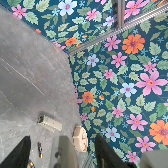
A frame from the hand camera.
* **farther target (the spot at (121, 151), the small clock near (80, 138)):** spot at (121, 151)
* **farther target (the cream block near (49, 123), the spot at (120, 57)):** spot at (120, 57)
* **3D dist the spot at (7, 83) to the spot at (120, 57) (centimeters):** 67.5
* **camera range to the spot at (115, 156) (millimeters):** 71
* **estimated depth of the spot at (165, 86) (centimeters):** 64.3
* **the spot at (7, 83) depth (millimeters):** 262
